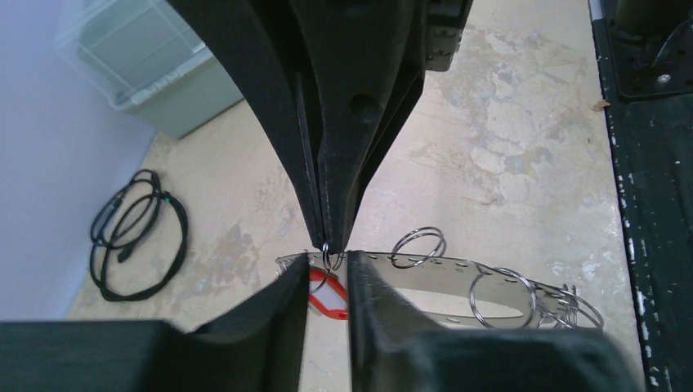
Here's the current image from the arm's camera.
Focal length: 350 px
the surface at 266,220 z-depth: 47 centimeters
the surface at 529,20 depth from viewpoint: 46 centimeters
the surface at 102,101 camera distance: 61 centimeters
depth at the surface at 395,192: 42 centimeters
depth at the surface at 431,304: 34 centimeters
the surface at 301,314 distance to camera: 12 centimeters
